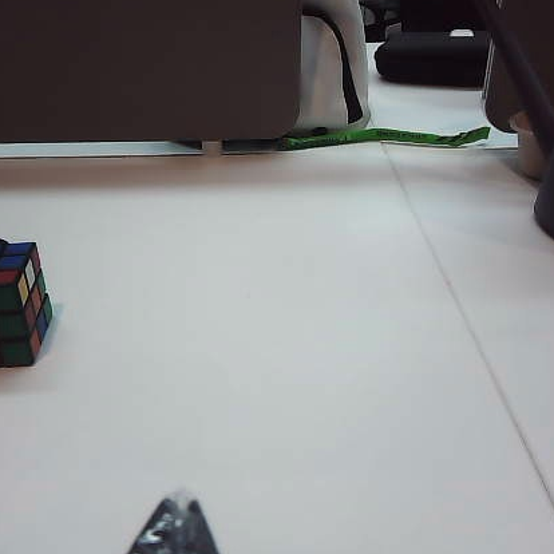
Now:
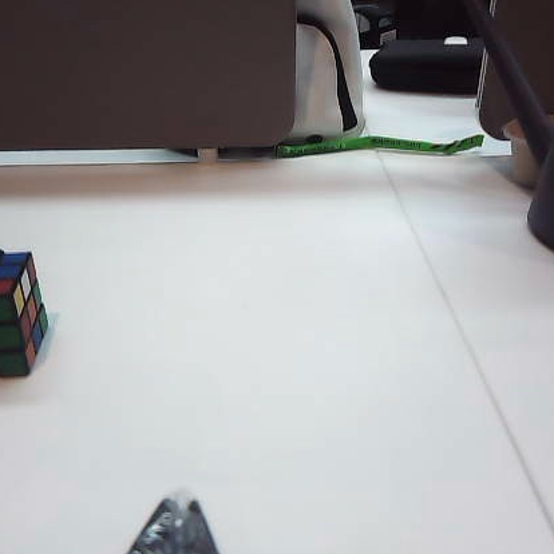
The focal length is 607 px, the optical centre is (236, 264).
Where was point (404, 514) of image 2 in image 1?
[409, 504]
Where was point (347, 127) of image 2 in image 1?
[352, 120]
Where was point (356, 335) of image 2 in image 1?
[361, 326]
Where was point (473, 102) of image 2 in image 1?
[479, 94]
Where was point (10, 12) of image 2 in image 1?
[13, 3]
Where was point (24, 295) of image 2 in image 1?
[29, 285]
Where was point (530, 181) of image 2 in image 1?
[537, 173]
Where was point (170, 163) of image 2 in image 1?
[174, 156]
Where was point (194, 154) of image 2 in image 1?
[198, 146]
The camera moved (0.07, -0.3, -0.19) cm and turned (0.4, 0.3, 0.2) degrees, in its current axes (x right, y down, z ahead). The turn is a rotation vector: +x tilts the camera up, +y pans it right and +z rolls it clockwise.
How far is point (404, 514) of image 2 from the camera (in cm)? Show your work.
Same point in image 1: (409, 504)
Lens distortion: small
Without the rotation = (409, 504) rotated by (-0.4, -0.3, -0.2) degrees = (407, 508)
Shift in y = 508 - 514 = -6 px, too small to triangulate
Depth ≈ 27.9 cm
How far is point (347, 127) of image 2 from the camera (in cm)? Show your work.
Same point in image 1: (352, 120)
Lens distortion: small
Without the rotation = (352, 120) rotated by (-0.4, -0.3, -0.2) degrees = (348, 124)
Shift in y = 124 - 127 = -3 px, too small to triangulate
Depth ≈ 74.7 cm
